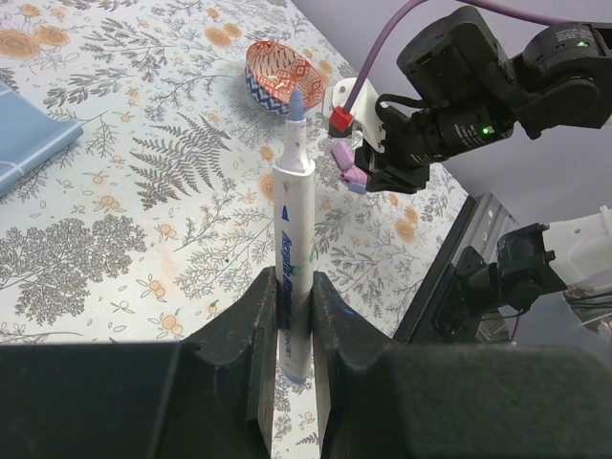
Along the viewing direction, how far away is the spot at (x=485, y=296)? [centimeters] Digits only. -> 52.7
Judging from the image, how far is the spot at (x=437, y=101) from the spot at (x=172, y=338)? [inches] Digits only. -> 12.4
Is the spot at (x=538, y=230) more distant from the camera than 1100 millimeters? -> nope
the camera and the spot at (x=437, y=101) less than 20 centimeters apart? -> nope
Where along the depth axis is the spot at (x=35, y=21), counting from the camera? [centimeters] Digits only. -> 40.8
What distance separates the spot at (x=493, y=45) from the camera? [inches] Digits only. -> 11.9
